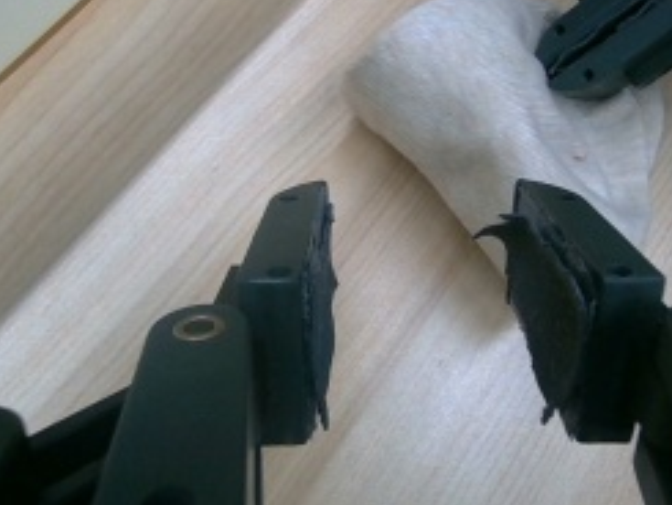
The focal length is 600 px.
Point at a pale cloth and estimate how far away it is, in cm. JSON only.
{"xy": [448, 91], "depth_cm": 14.8}
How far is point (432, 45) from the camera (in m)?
0.147
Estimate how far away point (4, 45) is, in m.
0.147
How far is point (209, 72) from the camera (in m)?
0.170
